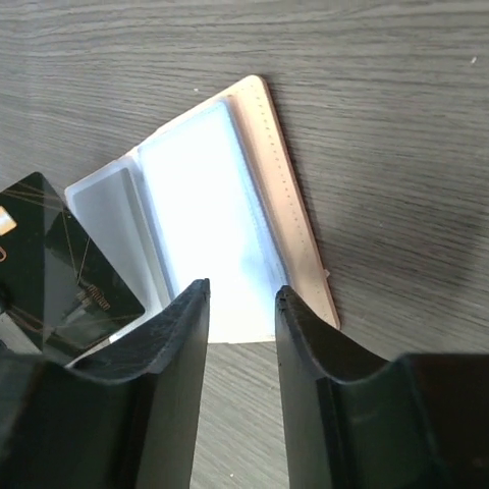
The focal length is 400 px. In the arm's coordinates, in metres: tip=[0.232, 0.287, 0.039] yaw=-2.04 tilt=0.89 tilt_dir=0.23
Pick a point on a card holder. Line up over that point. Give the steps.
Card holder: at (216, 219)
Going straight down, the gripper lands at: (265, 281)
Offset right in the image ≈ -0.025 m
Offset up in the image ≈ 0.023 m
Image right, in the arm's axes = (cos(yaw), sin(yaw)) = (cos(-2.04), sin(-2.04)) = (-0.452, -0.892)
Image up, in the arm's axes = (-sin(yaw), cos(yaw)) = (0.892, -0.452)
Move = offset right × image right + offset up × image up = -0.025 × (-0.452, -0.892) + 0.023 × (0.892, -0.452) = (0.032, 0.012) m
Target = tip + move = (0.232, 0.287) + (0.032, 0.012) = (0.264, 0.299) m
Distance to move = √(0.032² + 0.012²) = 0.034 m
Lined up already (within 0.02 m)? 0.034 ≥ 0.02, so no
